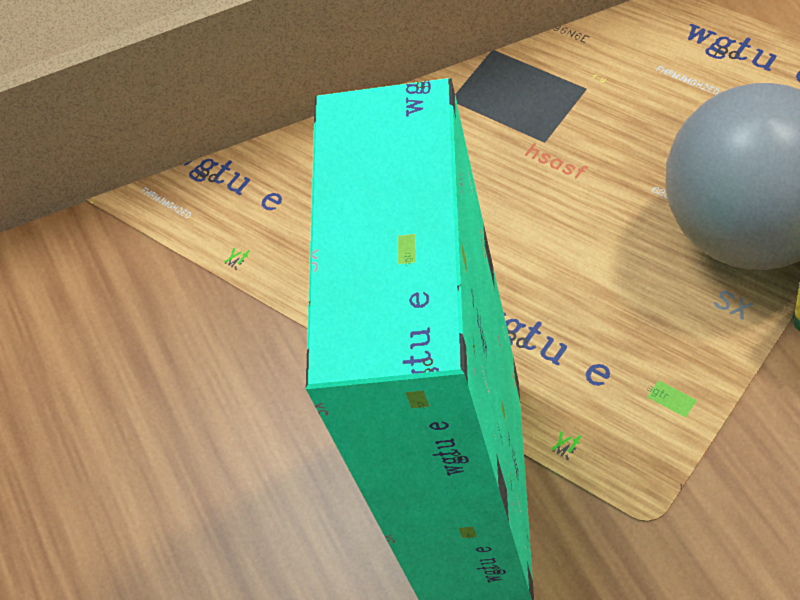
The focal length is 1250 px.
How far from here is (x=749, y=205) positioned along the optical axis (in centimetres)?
42.1

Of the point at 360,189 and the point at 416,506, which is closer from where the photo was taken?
the point at 360,189

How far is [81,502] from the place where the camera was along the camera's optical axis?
47.1 centimetres

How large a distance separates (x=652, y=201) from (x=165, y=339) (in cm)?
20.1

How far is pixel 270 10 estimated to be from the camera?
494 mm

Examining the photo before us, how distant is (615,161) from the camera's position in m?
0.506

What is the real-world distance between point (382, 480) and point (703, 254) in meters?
0.204

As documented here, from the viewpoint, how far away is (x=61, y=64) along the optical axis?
487 millimetres

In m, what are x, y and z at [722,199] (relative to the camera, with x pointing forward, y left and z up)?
(0.425, -0.109, 0.034)

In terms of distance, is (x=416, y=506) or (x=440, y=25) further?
(x=440, y=25)

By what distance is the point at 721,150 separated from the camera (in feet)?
1.392

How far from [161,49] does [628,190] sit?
19.3 cm

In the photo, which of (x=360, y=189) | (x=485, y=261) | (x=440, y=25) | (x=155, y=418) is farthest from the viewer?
(x=440, y=25)

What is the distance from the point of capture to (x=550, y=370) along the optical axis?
0.462 m

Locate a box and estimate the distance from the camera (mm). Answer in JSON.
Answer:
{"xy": [416, 341], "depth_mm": 281}

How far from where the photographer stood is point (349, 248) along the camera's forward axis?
0.978 ft

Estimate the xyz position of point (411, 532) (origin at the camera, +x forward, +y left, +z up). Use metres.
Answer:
(0.355, -0.003, -0.066)

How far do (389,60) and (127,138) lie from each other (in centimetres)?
11.6
